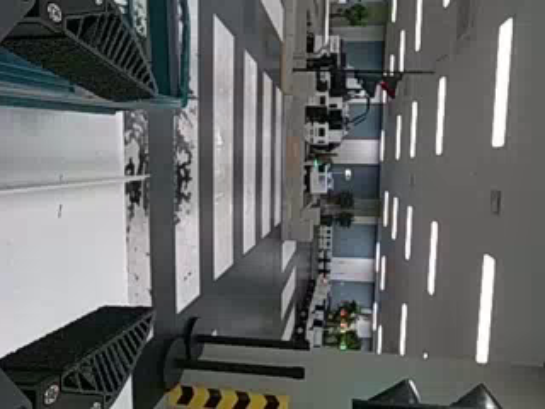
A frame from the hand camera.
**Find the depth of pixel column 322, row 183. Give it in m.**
Approx. 9.33 m.

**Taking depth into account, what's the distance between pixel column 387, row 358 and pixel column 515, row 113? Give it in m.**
Approx. 2.56 m.

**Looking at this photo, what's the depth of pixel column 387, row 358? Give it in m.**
Approx. 2.88 m.

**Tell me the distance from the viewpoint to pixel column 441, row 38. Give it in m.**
Approx. 6.07 m.

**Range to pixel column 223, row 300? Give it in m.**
Approx. 3.55 m.

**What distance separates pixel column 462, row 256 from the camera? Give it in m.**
Approx. 4.74 m.

